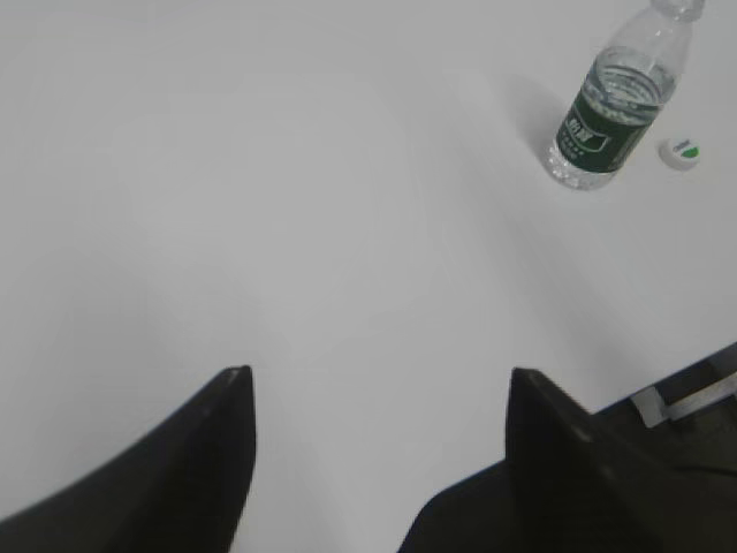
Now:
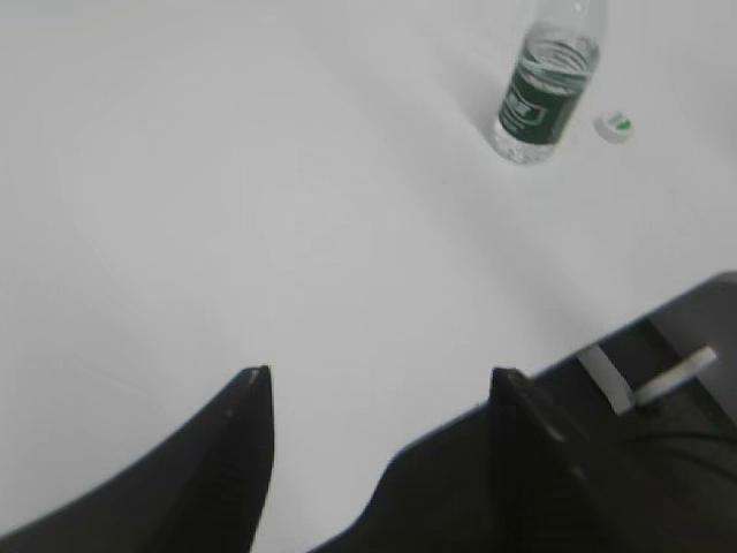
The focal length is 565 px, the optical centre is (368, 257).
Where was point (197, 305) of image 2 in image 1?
[234, 330]
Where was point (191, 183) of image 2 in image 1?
[234, 197]
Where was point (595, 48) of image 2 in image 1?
[671, 79]
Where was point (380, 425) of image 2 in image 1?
[416, 471]
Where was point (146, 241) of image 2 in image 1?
[186, 257]
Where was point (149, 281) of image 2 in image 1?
[187, 301]
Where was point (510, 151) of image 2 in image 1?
[566, 176]
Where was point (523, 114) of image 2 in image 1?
[584, 141]
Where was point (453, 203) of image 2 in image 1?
[502, 231]
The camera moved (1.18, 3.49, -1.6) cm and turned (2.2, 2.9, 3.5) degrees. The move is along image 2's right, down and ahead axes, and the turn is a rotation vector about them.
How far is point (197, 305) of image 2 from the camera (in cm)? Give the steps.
In image 1: (234, 330)
Lens distortion: small
Without the rotation = (234, 330) rotated by (-2.2, -2.9, -3.5) degrees = (208, 362)
Disparity in y = 362 - 305 = 57 px
Pixels from centre = 362 - 257 = 105 px
Depth = (focal length * move down - pixels from centre * move ahead) / disparity = (565 * 3.49 - 105 * (-1.6)) / 57 = (1971.85 - (-168)) / 57 = 2139.85 / 57 = 37.5 cm
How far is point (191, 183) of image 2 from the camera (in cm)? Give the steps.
In image 1: (234, 197)
Lens distortion: small
Without the rotation = (234, 197) rotated by (-2.2, -2.9, -3.5) degrees = (201, 227)
Disparity in y = 227 - 183 = 44 px
Pixels from centre = 227 - 257 = -30 px
Depth = (focal length * move down - pixels from centre * move ahead) / disparity = (565 * 3.49 - (-30) * (-1.6)) / 44 = (1971.85 - 48) / 44 = 1923.85 / 44 = 43.7 cm
